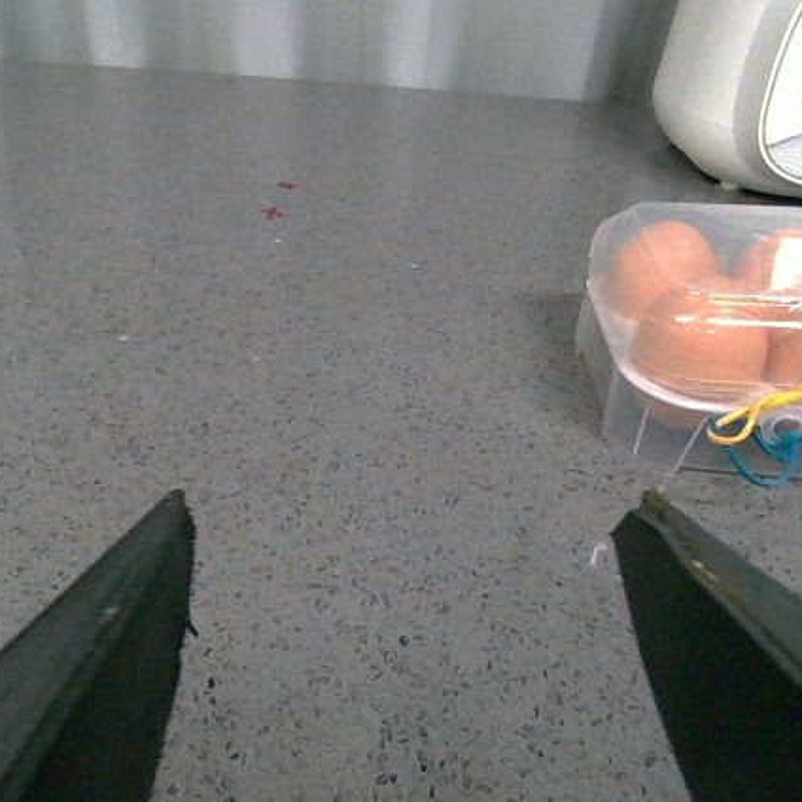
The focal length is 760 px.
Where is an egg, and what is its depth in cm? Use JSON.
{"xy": [670, 254], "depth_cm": 27.4}
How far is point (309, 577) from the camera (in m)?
0.216
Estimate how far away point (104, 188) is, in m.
0.461
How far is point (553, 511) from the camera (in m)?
0.244
